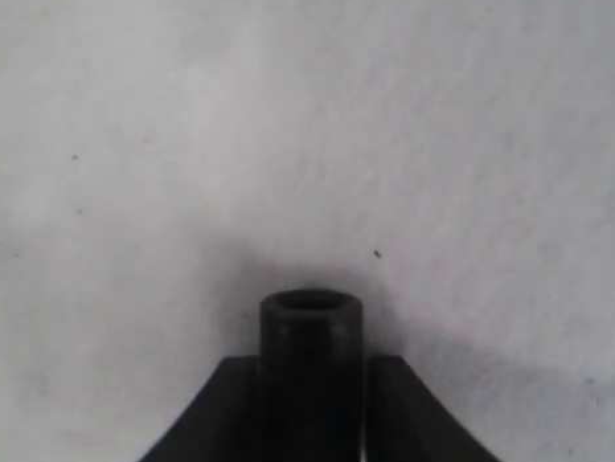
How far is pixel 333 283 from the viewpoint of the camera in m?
0.118

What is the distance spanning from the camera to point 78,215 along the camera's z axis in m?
0.120

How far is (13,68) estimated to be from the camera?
11.8 cm

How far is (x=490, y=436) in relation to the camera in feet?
0.392

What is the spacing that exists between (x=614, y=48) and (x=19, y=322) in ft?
0.382

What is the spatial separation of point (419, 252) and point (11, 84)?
0.079 meters

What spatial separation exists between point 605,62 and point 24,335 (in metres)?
0.114

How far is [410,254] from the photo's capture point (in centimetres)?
11.6

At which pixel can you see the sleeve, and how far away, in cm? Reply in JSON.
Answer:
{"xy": [310, 407], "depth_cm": 10.3}

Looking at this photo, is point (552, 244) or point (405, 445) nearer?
point (405, 445)

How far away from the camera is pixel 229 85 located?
0.378 feet

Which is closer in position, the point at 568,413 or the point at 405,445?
the point at 405,445

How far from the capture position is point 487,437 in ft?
0.392

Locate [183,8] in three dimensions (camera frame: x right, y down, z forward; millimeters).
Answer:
(-22, -39, 114)

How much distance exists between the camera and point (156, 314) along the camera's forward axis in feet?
0.399

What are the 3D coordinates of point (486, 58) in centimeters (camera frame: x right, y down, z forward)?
(3.0, -2.9, 11.1)

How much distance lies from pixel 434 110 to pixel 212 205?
0.140 feet
